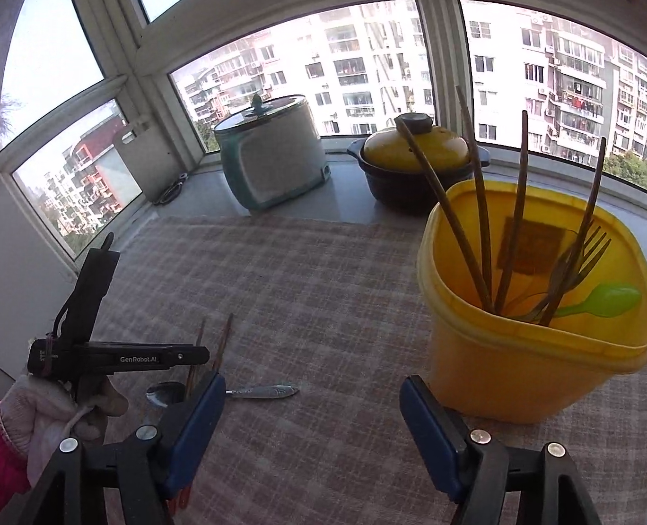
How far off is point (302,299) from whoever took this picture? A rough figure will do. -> 31 cm
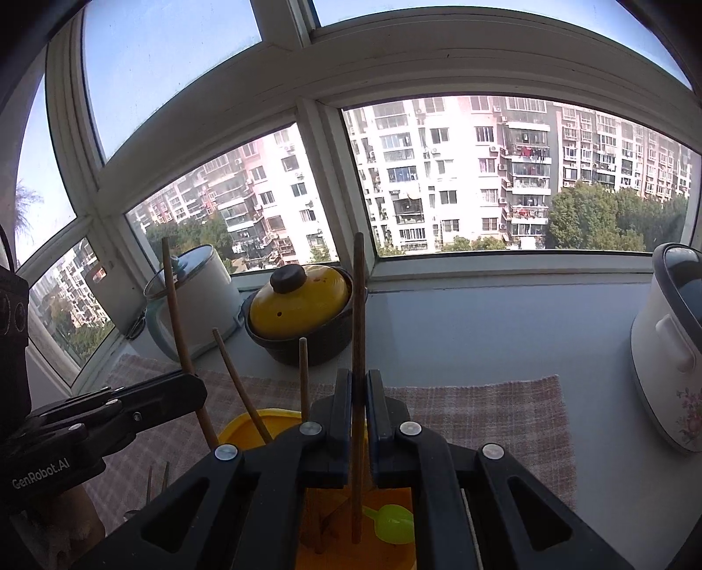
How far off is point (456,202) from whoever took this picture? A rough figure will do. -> 40 cm
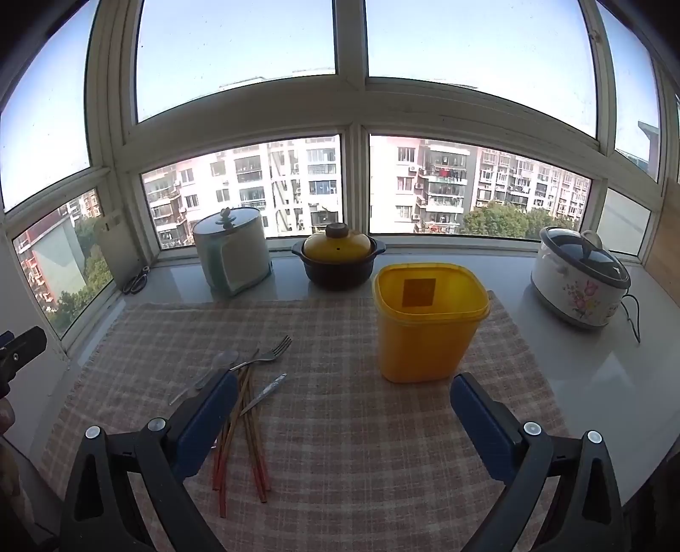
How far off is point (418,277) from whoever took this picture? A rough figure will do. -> 37 cm
